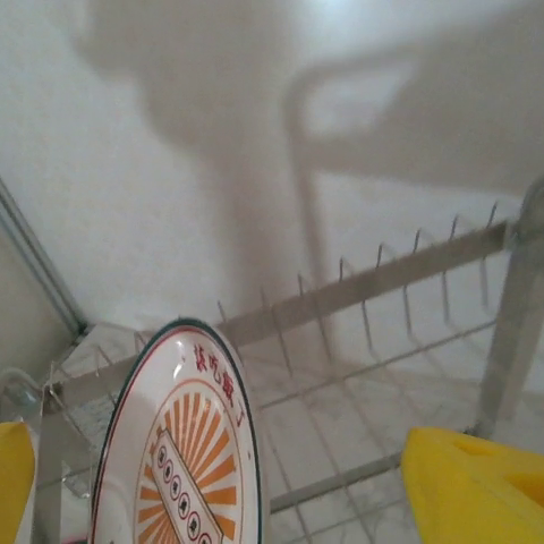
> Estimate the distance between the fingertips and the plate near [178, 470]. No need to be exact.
138mm.
